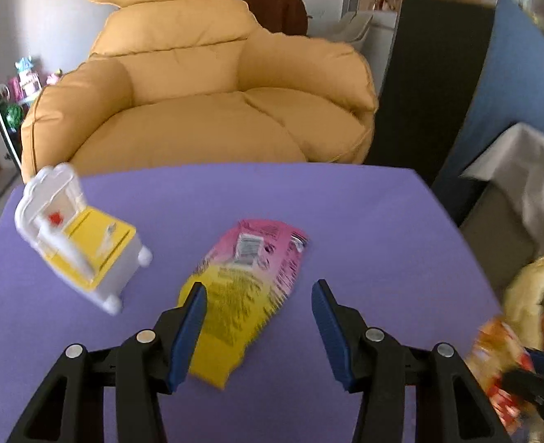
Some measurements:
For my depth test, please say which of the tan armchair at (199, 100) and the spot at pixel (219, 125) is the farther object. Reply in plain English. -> For the tan armchair at (199, 100) versus the spot at pixel (219, 125), the deeper object is the tan armchair at (199, 100).
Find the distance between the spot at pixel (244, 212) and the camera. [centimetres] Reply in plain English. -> The range from the camera to the spot at pixel (244, 212) is 21.3 cm.
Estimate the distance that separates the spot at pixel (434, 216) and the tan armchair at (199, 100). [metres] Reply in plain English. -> The distance from the spot at pixel (434, 216) to the tan armchair at (199, 100) is 0.523 m.
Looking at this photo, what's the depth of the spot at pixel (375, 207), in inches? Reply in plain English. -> The distance between the lens and the spot at pixel (375, 207) is 9.6 in.
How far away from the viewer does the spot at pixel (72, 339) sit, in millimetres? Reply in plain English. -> Looking through the camera, the spot at pixel (72, 339) is about 115 mm away.
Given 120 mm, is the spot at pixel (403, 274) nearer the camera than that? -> No.
